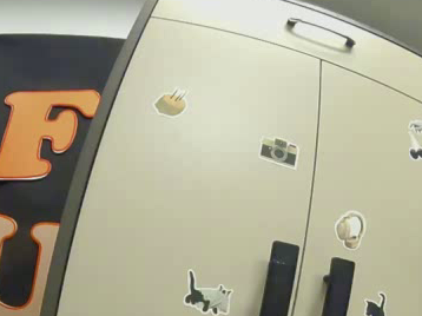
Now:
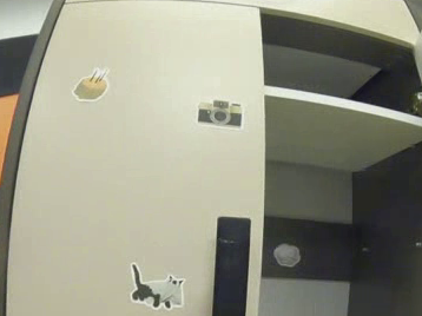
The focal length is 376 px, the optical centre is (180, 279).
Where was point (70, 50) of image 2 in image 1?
[153, 64]
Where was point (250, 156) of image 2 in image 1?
[299, 192]
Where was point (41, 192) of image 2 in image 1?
[114, 193]
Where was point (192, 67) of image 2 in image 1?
[260, 103]
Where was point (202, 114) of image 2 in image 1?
[264, 149]
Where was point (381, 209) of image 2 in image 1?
hidden
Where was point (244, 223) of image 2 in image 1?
[294, 249]
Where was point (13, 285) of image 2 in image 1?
[71, 275]
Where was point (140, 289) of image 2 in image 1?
[193, 294]
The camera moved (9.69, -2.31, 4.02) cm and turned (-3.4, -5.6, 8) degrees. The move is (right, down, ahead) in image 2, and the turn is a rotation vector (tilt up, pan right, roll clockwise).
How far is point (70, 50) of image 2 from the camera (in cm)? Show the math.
Same point in image 1: (153, 64)
Lens distortion: too large to triangulate
Depth by eye ≈ 37.7 cm
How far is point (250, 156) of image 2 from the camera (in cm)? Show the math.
Same point in image 1: (299, 192)
Lens distortion: too large to triangulate
Depth by eye ≈ 38.7 cm
